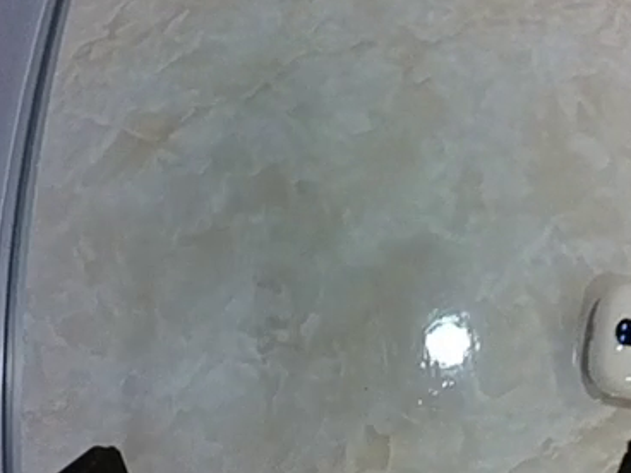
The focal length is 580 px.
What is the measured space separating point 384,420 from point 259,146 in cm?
15.3

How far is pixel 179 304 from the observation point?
0.920 feet

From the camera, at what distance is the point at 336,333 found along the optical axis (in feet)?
0.874

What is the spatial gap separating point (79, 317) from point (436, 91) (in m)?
0.224

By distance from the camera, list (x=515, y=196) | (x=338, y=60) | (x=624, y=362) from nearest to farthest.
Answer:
(x=624, y=362) < (x=515, y=196) < (x=338, y=60)

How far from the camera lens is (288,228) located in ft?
0.943

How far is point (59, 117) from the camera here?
13.03 inches

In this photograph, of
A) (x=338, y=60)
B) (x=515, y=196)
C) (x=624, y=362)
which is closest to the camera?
(x=624, y=362)

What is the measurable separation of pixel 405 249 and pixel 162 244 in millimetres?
122

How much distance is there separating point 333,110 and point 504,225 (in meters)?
0.109

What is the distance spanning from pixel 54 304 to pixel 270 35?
196mm

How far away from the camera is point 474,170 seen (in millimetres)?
287

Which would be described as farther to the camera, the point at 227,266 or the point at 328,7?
the point at 328,7

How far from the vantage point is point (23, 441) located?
10.35 inches

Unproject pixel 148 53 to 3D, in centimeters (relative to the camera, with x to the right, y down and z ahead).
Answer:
(-10.5, -11.1, 33.9)

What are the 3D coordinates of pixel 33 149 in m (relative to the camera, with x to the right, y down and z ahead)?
(-0.174, -0.050, 0.329)

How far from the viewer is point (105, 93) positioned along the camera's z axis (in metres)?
0.333

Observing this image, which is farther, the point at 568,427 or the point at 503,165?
the point at 503,165

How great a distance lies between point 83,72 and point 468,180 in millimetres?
244

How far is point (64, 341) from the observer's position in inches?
11.01

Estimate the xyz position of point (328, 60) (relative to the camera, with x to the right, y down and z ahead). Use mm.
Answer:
(7, -100, 322)

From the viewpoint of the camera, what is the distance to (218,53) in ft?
1.091

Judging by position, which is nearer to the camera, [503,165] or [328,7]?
[503,165]
